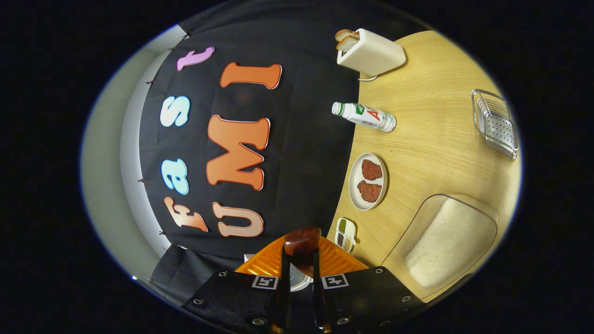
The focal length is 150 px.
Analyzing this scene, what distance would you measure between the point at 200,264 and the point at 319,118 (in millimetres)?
1301

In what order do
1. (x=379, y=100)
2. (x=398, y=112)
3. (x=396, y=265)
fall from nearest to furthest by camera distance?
(x=396, y=265)
(x=398, y=112)
(x=379, y=100)

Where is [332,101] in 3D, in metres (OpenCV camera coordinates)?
(0.147, -0.340, 0.582)

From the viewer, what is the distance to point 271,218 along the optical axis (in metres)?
0.756

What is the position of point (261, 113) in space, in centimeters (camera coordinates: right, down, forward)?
(-15.8, -26.5, 56.8)

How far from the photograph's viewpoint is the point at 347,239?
20.03 inches

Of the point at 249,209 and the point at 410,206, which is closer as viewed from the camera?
the point at 410,206

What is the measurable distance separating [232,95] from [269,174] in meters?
0.443

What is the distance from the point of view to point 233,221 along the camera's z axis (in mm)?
737

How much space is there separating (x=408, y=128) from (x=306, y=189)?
1.782 ft

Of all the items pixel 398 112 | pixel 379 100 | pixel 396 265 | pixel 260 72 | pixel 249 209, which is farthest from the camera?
pixel 249 209

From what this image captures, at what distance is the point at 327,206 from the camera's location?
2.537 ft

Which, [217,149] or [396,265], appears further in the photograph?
[217,149]

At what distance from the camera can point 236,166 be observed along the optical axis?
2.058 ft

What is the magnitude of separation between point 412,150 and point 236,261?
1.186m

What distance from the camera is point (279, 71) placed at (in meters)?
0.508

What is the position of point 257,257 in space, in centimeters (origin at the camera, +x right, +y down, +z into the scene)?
(-3.0, 7.2, 8.8)

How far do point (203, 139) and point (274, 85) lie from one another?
0.415 m

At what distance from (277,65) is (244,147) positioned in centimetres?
44.6

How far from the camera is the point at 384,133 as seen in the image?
15.43 inches

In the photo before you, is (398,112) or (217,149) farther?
(217,149)

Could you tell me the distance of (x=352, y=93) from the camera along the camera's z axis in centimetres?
57.4

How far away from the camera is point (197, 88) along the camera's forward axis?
479mm
